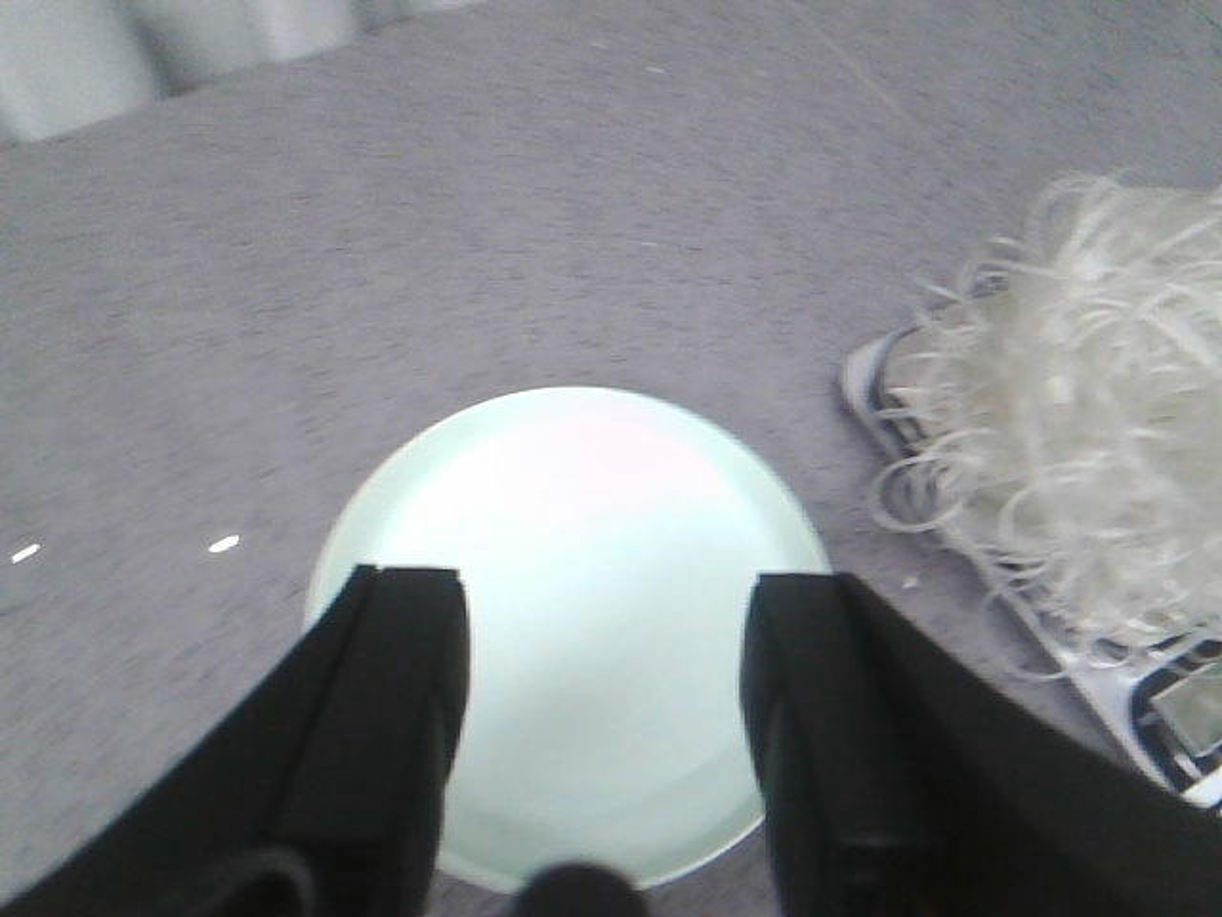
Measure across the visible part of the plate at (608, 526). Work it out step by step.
Physical size ≈ 18.3 cm
Opposite edges: (469, 409), (713, 857)
Size in pixels = √((713 − 469)² + (857 − 409)²) = 510 px
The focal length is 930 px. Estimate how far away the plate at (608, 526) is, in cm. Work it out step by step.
Distance = focal length × physical size / size in pixels = 930 × 18.3 / 510 = 33.4 cm
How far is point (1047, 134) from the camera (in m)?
0.48
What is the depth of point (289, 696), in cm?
8.5
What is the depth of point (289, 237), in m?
0.45
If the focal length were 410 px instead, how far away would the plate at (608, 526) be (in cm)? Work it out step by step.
Distance = focal length × physical size / size in pixels = 410 × 18.3 / 510 = 14.7 cm
